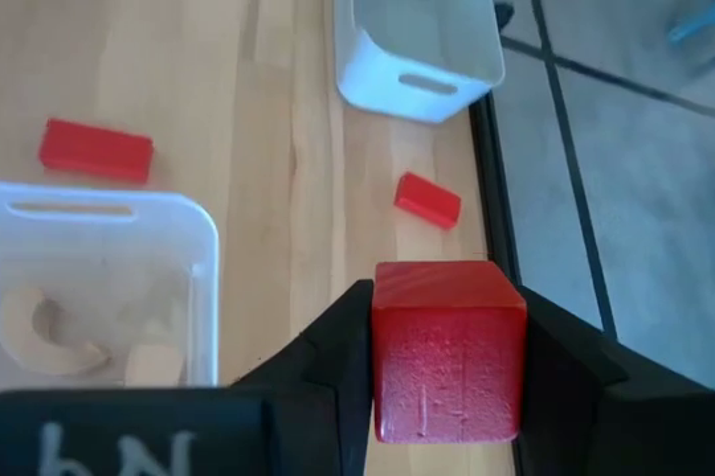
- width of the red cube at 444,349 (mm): 30
